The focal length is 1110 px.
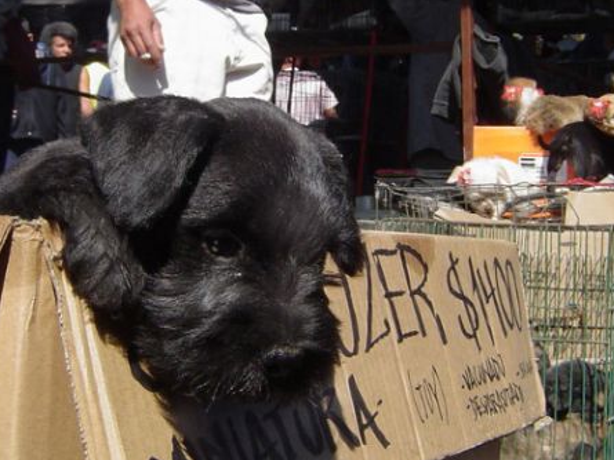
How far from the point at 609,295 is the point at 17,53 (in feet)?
11.7

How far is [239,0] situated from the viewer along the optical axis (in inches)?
151

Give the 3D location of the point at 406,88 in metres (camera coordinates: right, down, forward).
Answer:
(0.74, -1.05, 8.20)

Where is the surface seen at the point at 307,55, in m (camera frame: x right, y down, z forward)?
(0.00, -1.15, 7.29)

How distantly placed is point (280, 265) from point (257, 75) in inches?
82.1

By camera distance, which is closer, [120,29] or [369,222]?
[120,29]

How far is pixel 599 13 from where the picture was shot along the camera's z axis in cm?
763

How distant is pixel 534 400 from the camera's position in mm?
3262

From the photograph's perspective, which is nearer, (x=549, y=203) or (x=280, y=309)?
(x=280, y=309)

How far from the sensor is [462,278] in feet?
9.69

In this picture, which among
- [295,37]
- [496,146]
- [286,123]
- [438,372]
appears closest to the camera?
[286,123]

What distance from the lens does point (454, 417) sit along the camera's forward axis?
8.93 ft

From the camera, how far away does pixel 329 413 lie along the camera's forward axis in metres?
2.27

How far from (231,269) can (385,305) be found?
76 cm

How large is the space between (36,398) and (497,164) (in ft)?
12.0

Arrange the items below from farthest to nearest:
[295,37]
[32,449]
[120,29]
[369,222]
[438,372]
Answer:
[295,37] > [369,222] > [120,29] > [438,372] > [32,449]

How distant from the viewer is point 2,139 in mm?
5702

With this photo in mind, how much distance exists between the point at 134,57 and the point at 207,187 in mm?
1650

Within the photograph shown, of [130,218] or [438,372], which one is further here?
[438,372]

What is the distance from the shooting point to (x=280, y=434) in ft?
6.96

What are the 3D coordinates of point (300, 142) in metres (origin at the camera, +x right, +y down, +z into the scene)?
(-0.01, -0.17, 2.17)

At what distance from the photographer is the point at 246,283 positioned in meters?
1.88

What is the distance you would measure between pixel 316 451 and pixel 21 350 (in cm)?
68
